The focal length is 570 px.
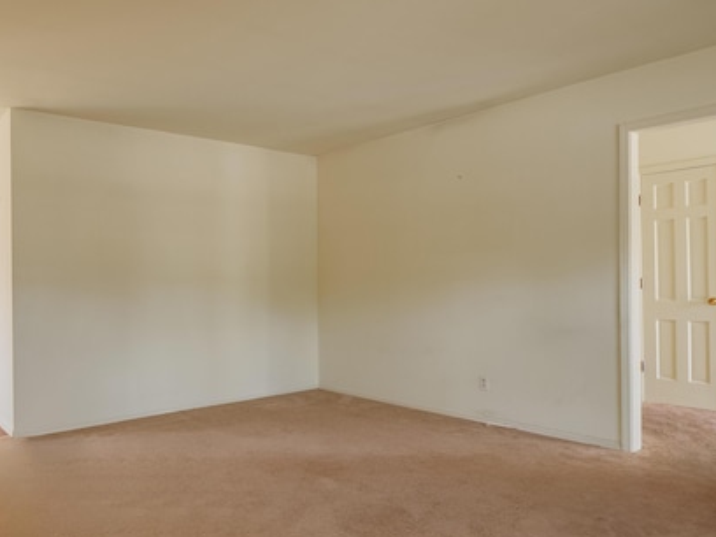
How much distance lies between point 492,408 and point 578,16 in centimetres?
285

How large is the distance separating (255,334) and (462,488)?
2952mm

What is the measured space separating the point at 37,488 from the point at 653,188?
18.2 ft

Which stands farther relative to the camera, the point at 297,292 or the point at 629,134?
the point at 297,292

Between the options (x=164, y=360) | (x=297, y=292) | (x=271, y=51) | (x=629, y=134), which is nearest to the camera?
(x=271, y=51)

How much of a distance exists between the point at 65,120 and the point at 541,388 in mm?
4206

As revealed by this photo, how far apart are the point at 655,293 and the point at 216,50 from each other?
448 cm

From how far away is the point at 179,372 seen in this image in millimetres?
5068

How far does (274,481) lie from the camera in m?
3.30

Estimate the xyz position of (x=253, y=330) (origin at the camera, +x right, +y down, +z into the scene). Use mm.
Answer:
(-1050, 621, 5633)

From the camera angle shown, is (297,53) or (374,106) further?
(374,106)

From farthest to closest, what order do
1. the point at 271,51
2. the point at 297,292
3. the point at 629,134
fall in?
the point at 297,292
the point at 629,134
the point at 271,51

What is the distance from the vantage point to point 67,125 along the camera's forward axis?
4.40 m

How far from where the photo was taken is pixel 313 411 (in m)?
5.09

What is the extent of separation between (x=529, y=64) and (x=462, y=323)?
208cm

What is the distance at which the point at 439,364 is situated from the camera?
4.99m

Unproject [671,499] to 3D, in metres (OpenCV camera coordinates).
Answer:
(1.62, 1.21, 3.15)

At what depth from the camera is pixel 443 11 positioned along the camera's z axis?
115 inches

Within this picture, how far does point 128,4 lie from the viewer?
266 cm

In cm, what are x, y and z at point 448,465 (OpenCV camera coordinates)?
(55, 123, 362)

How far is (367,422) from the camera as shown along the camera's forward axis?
15.5ft

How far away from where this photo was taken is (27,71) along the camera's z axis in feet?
11.1

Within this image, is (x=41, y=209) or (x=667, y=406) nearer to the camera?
(x=41, y=209)
